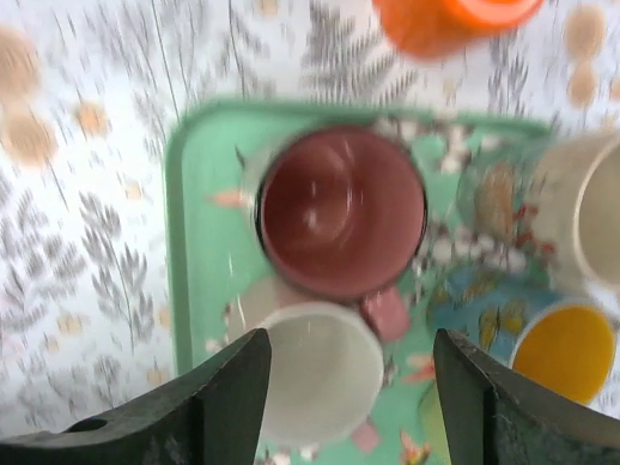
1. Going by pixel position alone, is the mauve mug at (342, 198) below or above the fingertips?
above
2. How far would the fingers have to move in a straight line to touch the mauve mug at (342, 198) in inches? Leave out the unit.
8
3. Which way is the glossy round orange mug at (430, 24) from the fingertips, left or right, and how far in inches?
right by 2
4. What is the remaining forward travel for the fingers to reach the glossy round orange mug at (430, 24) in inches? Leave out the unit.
9
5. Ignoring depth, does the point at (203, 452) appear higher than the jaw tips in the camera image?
no
